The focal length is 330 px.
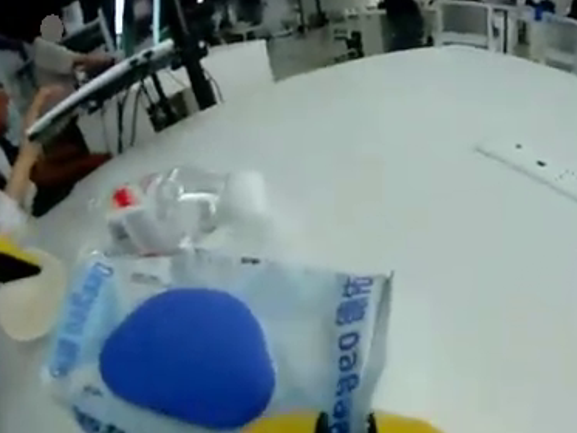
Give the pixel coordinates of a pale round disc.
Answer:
(25, 305)

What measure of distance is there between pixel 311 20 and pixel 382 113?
540.2 cm

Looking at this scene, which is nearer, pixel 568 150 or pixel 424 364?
pixel 424 364

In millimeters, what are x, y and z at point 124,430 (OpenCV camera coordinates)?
(-89, 101, 123)

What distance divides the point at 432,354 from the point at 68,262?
0.340 meters

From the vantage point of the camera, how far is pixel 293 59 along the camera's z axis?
4.552 metres

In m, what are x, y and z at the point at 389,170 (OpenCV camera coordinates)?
(0.081, -0.039, 0.257)

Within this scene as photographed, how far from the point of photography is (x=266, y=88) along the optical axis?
1.925 feet

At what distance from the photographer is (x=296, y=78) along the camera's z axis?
0.614m

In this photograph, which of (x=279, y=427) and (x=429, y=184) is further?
(x=429, y=184)

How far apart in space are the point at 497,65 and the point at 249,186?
635mm

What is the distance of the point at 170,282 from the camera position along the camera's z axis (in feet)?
0.634

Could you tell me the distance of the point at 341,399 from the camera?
0.109m

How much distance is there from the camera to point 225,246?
0.225 metres

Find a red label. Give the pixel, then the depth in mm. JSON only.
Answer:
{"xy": [122, 197], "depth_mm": 216}

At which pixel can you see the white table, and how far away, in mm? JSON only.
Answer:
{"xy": [528, 297], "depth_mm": 133}

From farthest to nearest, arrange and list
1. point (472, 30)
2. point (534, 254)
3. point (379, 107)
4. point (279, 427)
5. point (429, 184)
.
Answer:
1. point (472, 30)
2. point (379, 107)
3. point (429, 184)
4. point (534, 254)
5. point (279, 427)

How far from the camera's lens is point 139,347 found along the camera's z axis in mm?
156

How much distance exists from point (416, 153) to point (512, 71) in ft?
1.510

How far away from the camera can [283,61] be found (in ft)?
15.001
